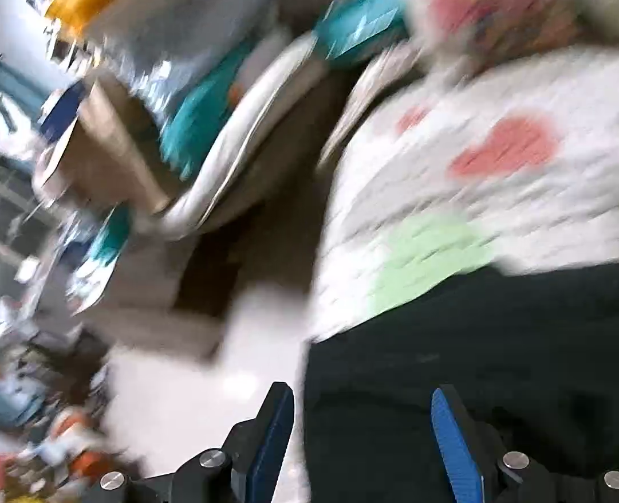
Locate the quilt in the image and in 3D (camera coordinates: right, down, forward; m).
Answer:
[595, 179], at (0.168, -0.051, 0.158)

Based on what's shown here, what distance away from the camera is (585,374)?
0.365ft

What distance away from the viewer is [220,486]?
67 millimetres

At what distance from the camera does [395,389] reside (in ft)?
0.561

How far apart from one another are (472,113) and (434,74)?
0.081 metres

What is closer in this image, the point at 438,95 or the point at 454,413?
the point at 454,413

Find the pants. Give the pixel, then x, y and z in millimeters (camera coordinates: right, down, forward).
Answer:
(595,392), at (121, 57, 104)

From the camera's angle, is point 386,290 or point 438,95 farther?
point 438,95

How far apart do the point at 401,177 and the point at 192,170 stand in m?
0.436

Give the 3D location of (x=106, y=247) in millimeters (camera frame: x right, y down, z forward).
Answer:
(-670, -36, 1021)

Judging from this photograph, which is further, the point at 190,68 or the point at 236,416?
the point at 236,416

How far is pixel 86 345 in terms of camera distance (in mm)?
2349

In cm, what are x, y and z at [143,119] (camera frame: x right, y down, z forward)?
(-38.3, -30.7, 70.1)

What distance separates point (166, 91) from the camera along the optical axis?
0.542 metres

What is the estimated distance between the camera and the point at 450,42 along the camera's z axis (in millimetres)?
273

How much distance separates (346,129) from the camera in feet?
1.404

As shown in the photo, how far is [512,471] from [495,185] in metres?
0.200

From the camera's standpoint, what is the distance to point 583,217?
0.535 feet

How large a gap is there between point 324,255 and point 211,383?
92.0 centimetres
